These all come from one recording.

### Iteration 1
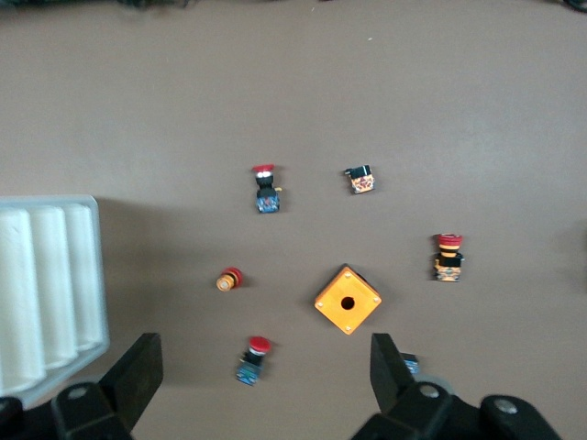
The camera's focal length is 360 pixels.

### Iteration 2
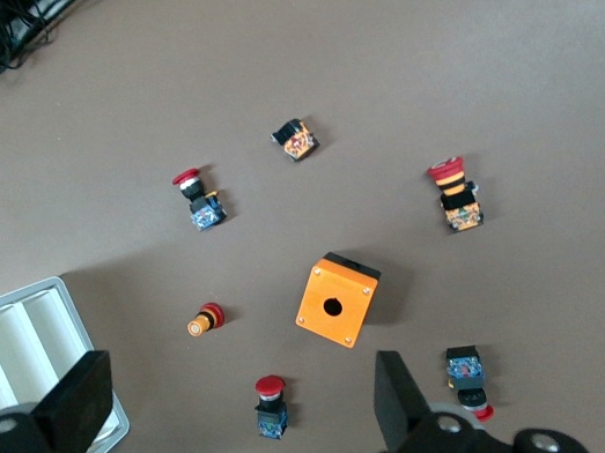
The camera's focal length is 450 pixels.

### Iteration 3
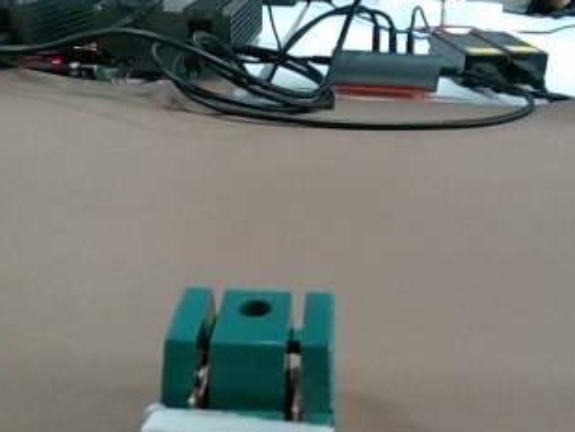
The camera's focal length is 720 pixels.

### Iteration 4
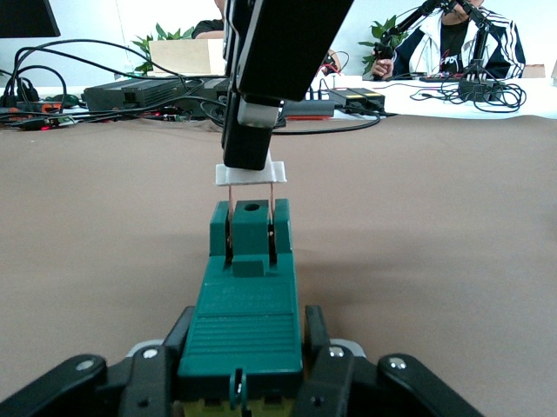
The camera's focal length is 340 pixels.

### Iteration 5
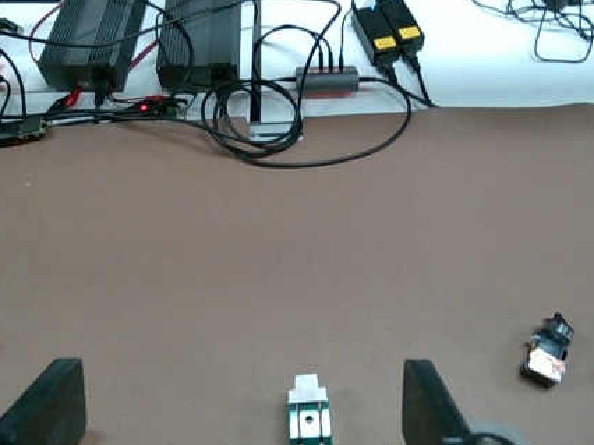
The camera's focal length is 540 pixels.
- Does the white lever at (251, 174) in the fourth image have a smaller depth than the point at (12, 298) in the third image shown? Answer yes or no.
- Yes.
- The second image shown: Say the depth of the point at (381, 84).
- 50.1 centimeters.
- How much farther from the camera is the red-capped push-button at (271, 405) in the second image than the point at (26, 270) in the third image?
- 29.9 centimeters.
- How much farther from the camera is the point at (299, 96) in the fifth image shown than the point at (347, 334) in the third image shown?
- 52.1 centimeters.
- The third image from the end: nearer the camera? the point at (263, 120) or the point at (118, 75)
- The point at (263, 120).
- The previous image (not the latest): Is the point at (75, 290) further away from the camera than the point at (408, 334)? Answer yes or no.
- Yes.
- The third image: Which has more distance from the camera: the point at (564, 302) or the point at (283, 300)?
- The point at (564, 302).
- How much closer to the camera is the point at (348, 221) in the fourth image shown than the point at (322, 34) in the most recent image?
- 55.0 centimeters.
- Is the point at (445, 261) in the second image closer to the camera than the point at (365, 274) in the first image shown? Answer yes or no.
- Yes.
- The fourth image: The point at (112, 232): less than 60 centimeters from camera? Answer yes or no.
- Yes.
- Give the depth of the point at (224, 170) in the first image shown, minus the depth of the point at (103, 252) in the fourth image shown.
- 37.5 centimeters.
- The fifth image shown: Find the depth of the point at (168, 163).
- 74.9 centimeters.
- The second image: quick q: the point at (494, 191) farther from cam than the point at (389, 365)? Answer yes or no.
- Yes.
